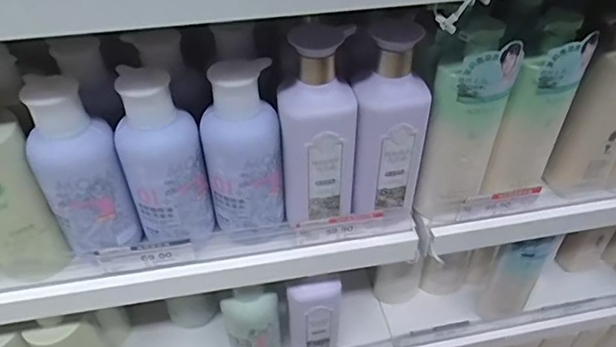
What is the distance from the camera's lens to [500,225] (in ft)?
1.91

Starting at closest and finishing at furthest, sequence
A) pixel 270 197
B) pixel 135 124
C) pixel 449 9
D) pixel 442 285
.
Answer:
pixel 449 9
pixel 135 124
pixel 270 197
pixel 442 285

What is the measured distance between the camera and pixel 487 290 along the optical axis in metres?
0.84

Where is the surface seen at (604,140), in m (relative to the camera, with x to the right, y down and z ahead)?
(0.336, -0.037, 0.556)

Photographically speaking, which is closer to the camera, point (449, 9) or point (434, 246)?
point (449, 9)

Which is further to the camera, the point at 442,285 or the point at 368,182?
the point at 442,285

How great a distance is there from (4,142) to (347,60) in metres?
0.36

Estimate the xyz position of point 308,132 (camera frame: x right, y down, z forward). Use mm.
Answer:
(0, -39, 468)

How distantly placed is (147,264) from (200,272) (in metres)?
0.06

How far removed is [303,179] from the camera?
51.1 centimetres

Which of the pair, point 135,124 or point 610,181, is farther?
point 610,181

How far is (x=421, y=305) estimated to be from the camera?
84.2cm

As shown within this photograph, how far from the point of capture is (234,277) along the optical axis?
1.889 ft

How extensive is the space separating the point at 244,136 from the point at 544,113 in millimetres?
313

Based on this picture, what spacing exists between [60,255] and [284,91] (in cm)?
29.8

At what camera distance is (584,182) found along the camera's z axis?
1.949 feet

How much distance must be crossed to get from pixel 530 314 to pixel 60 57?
0.77 meters

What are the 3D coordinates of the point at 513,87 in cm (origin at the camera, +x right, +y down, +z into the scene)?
(20.6, -8.7, 49.3)

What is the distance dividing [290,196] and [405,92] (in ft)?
0.55

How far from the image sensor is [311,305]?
66.5 cm

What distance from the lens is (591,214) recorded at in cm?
60.8

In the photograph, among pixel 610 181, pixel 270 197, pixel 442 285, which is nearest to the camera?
pixel 270 197

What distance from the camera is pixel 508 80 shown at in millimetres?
474
